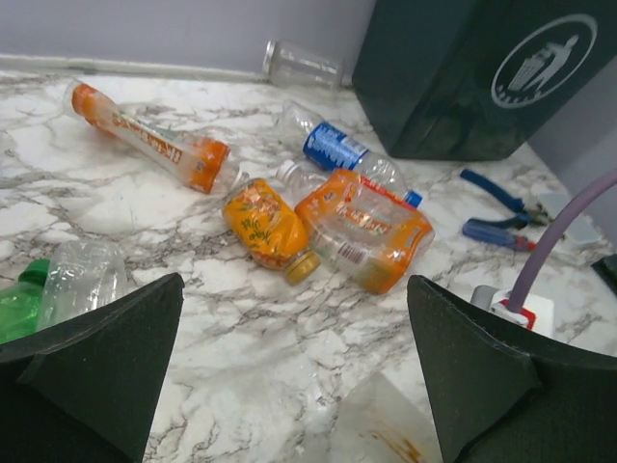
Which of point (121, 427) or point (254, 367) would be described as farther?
point (254, 367)

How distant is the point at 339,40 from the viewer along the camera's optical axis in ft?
2.099

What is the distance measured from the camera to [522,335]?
8.7 centimetres

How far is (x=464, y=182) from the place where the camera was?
617 millimetres

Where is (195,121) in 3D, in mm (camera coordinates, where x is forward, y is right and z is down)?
(528, -164, -162)

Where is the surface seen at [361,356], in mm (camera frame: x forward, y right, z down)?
(390, 51, 124)

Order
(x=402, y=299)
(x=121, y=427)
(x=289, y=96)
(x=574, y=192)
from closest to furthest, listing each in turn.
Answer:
(x=121, y=427)
(x=402, y=299)
(x=289, y=96)
(x=574, y=192)

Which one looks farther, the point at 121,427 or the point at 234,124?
the point at 234,124

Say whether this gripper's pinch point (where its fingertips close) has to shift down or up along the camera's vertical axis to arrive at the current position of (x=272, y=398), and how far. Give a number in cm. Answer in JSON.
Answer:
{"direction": "down", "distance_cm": 12.9}

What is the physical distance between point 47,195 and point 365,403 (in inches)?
15.47

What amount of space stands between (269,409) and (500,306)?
0.220m

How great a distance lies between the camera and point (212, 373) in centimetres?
34.1

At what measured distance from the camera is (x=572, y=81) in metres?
0.526

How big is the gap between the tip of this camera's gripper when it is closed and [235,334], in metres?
0.241

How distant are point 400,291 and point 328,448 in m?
0.194

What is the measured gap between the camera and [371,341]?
0.404 meters

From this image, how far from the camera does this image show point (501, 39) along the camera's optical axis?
1.426 ft

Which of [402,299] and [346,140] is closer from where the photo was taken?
[402,299]

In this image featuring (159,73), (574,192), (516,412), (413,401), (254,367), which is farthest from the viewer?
(574,192)

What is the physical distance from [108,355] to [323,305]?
328 mm

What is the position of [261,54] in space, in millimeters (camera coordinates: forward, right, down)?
(621, -83, -300)

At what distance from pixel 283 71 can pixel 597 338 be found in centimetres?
59.8

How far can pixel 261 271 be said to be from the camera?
0.416 metres

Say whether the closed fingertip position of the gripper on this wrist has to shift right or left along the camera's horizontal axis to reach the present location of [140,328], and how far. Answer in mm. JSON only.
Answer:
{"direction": "left", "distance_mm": 44}

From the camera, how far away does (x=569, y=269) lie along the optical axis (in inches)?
22.22

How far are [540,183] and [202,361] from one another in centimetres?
65.4

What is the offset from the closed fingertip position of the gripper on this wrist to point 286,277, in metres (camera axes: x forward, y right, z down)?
(0.254, -0.020, 0.025)
